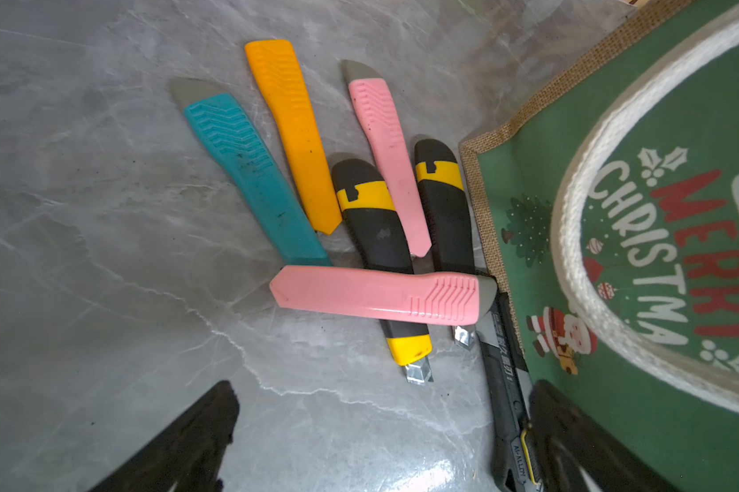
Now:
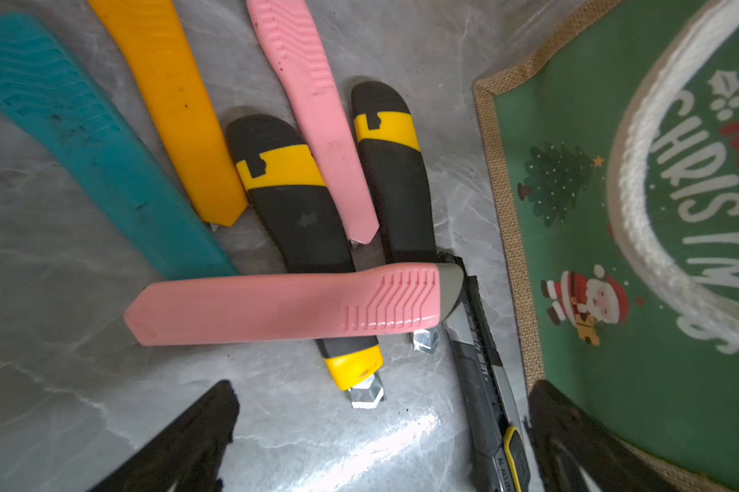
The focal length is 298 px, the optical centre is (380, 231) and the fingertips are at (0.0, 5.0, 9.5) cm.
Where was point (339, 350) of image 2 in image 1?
[400, 333]
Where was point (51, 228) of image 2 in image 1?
[223, 225]
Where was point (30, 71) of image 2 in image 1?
[229, 127]
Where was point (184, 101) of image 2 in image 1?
[310, 148]
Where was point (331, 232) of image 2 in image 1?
[398, 244]
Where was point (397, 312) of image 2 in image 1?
[447, 307]
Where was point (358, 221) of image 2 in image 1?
[417, 238]
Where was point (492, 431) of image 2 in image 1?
[510, 421]
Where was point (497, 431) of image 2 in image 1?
[515, 424]
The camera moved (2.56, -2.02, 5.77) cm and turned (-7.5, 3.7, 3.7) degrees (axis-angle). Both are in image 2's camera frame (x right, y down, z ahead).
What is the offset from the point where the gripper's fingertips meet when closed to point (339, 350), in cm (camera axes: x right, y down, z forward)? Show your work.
Same point in image 1: (400, 333)
Lens distortion: small
Without the rotation = (400, 333) rotated by (7.5, -3.7, -3.7) degrees = (385, 290)
Shift in y = 290 - 350 = -60 px
Pixels from centre = 290 - 231 = 59 px
Depth = (focal length * move down - pixels from centre * move ahead) / shift = (298 * (-2.02) - 59 * 5.77) / (-60) = (-601.96 - 340.43) / (-60) = -942.39 / (-60) = 15.7 cm
Right of the camera ~ -2.2 cm
Down from the camera ~ 5.9 cm
Offset = (right, down, depth) - fingertips = (-2.2, 5.9, 15.7) - (0.0, 5.0, 9.5) = (-2.2, 0.9, 6.2) cm
Would closing now pinch that exact spot? no
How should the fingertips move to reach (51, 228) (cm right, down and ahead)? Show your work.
Same point in image 1: (223, 225)
Lens distortion: small
Without the rotation = (223, 225) rotated by (7.5, -3.7, -3.7) degrees = (195, 196)
Shift in x = 195 - 51 = 144 px
Pixels from centre = 195 - 380 = -185 px
Depth = (focal length * move right - pixels from centre * move ahead) / shift = (298 * 2.56 - (-185) * 5.77) / 144 = (762.88 - (-1067.45)) / 144 = 1830.33 / 144 = 12.7 cm
Right of the camera = (x - centre x) * depth / focal length = (51 - 380) * 12.7 / 298 = -14.0 cm
Down from the camera = (y - centre y) * depth / focal length = (228 - 231) * 12.7 / 298 = -0.1 cm
Offset = (right, down, depth) - fingertips = (-14.0, -0.1, 12.7) - (0.0, 5.0, 9.5) = (-14.0, -5.1, 3.2) cm
Would closing now pinch that exact spot? no
